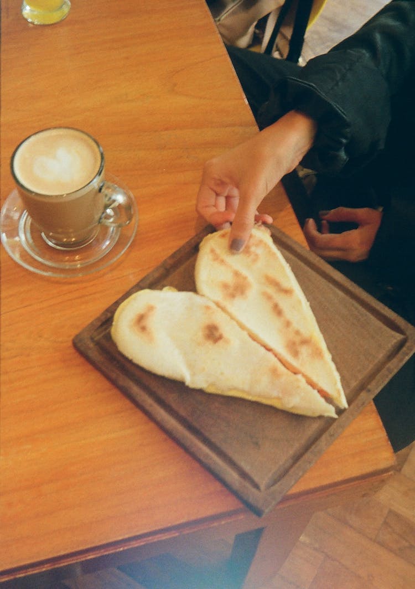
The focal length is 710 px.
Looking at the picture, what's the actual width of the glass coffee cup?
That'd be about 7.7 centimetres.
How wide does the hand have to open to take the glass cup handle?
The glass cup handle: about 2.7 centimetres.
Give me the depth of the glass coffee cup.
58.4 centimetres.
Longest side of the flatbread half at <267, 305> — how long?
It comes to about 18.9 centimetres.
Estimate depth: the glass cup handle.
Maybe 65.1 centimetres.
